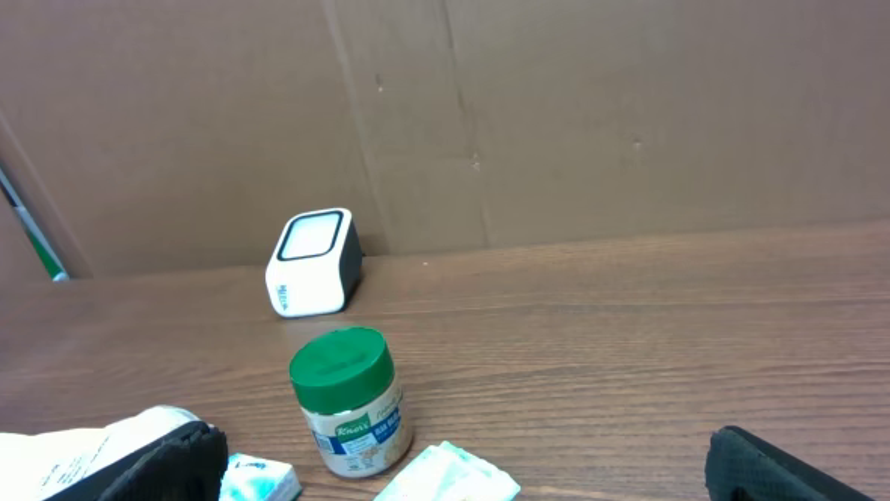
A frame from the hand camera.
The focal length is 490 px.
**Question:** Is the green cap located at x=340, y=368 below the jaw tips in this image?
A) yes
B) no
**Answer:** B)

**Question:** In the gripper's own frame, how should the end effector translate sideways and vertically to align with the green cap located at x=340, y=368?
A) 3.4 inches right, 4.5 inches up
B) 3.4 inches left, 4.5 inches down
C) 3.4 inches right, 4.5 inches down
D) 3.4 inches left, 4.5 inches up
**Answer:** B)

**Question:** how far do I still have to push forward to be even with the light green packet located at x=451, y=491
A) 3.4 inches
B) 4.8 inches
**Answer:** B)

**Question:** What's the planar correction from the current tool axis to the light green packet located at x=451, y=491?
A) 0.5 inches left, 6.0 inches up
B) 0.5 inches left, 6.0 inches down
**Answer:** B)

